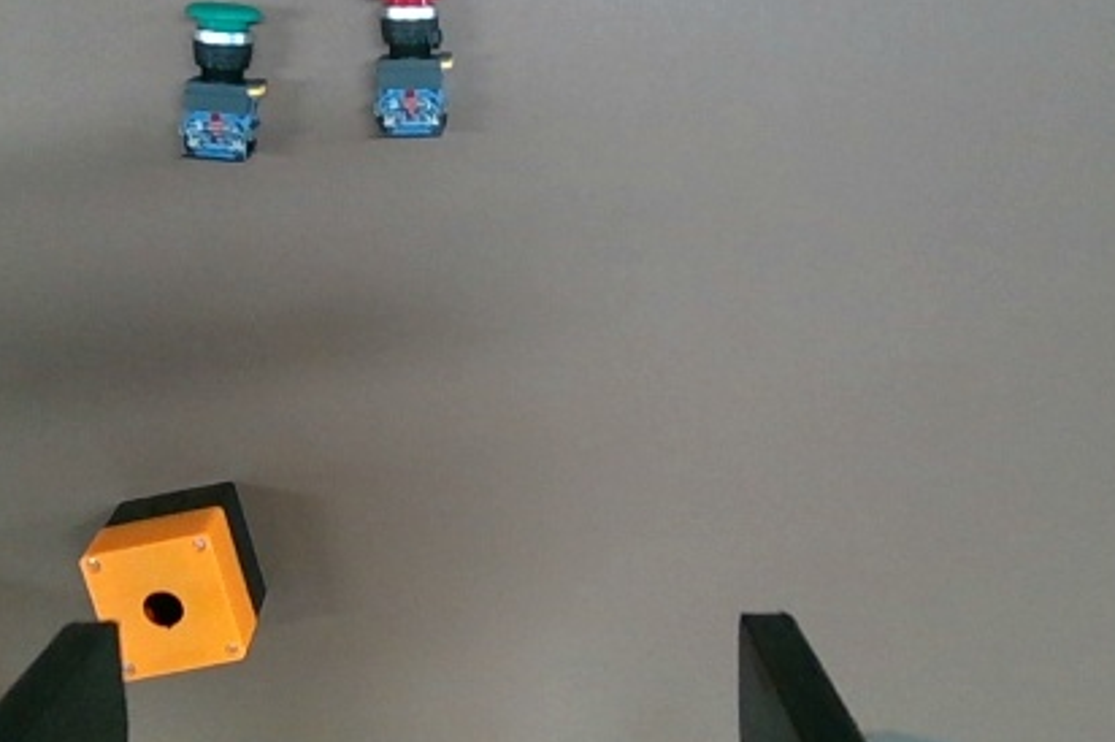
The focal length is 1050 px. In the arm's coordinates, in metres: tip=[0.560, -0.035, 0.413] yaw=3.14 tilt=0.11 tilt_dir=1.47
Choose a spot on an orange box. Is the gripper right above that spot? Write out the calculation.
Orange box: at (174, 572)
Where the gripper would land: (481, 193)
Offset right in the image ~ -0.166 m
Offset up in the image ~ -0.190 m
Image right, in the arm's axes = (cos(yaw), sin(yaw)) = (cos(3.14), sin(3.14)) = (-1.000, 0.002)
Image up, in the arm's axes = (-sin(yaw), cos(yaw)) = (-0.002, -1.000)
Move = offset right * image right + offset up * image up = -0.166 * (-1.000, 0.002) + (-0.190) * (-0.002, -1.000) = (0.166, 0.190) m
New position = tip + move = (0.560, -0.035) + (0.166, 0.190) = (0.726, 0.155) m
Length of the move = sqrt(0.166**2 + 0.190**2) = 0.252 m
Lined up (within 0.02 m)? 0.252 >= 0.02, so no
